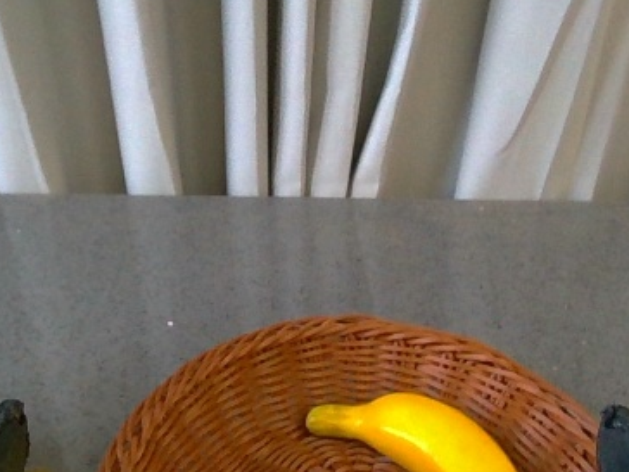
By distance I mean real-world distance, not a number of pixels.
The segment joining the spot at pixel (367, 178) and the spot at pixel (94, 0) has a length of 29.1 cm.
Relative to the camera, the spot at pixel (358, 140) sits at a depth of 64.5 cm.
The picture puts the spot at pixel (203, 175) at a depth of 68.1 cm.
The camera is separated from the spot at pixel (496, 227) by 62.6 cm.
Taking the spot at pixel (374, 305) as the reference, the spot at pixel (94, 0) is farther away by 7.8 cm.
The actual distance between the spot at pixel (358, 140) and the spot at pixel (203, 175) is close to 15.7 cm.
Measured in 3D, the distance from the spot at pixel (25, 192) to the spot at pixel (374, 305) is 37.5 cm.
